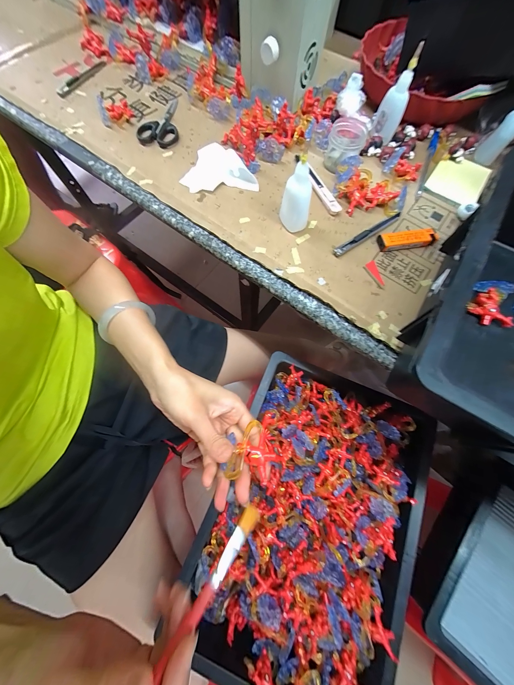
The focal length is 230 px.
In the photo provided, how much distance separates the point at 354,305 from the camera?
11.38 inches

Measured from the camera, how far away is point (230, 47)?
433 mm

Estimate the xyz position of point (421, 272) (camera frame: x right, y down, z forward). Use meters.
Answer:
(0.223, -0.095, 0.309)

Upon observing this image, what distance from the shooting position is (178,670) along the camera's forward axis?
123 millimetres

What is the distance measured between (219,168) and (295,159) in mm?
127

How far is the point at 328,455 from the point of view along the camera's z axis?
1.300ft

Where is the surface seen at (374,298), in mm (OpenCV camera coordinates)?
(151, -57, 292)

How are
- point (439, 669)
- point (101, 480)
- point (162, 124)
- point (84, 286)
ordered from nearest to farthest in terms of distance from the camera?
point (84, 286) → point (101, 480) → point (162, 124) → point (439, 669)

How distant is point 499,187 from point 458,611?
64.6 centimetres

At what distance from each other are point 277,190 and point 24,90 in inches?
21.27

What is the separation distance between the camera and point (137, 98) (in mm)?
433

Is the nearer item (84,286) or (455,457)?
(84,286)

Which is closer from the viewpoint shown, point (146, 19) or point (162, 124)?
point (162, 124)

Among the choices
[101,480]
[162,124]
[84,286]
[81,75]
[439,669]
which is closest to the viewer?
[84,286]

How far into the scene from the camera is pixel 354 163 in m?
0.342

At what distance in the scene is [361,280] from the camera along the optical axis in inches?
11.77

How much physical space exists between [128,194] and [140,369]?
0.298 metres

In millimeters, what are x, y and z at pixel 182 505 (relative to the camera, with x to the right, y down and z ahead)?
(-165, 364, 507)

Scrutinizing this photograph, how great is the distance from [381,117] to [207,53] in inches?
14.71

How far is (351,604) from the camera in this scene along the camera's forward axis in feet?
1.074

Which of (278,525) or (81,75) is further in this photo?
(81,75)

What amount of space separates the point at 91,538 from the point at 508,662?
699 millimetres

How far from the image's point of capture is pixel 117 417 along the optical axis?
0.329 metres
